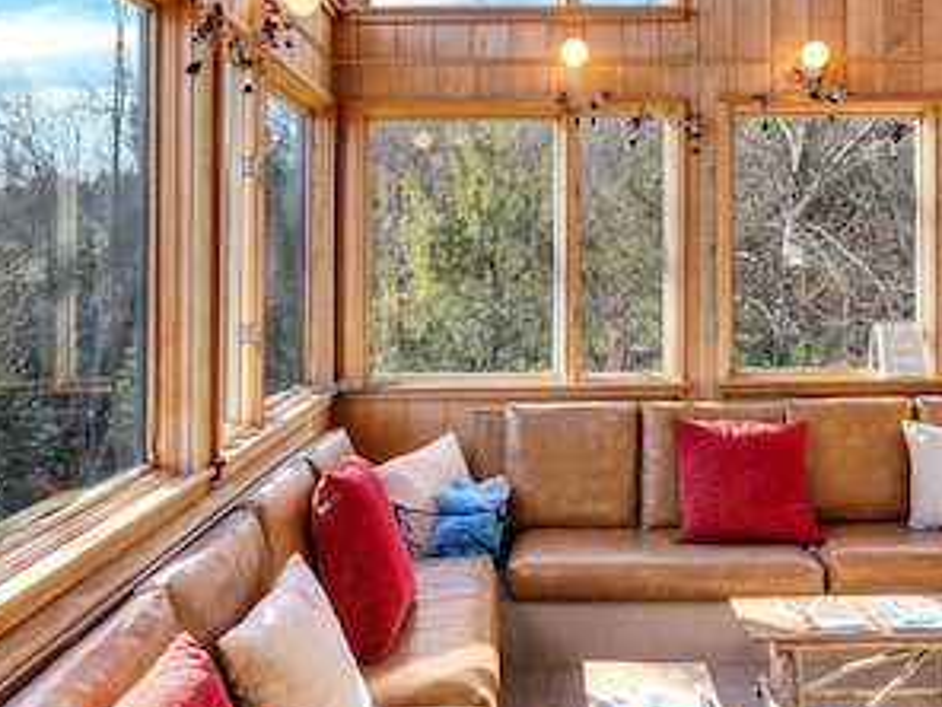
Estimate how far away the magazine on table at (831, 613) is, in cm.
304.3
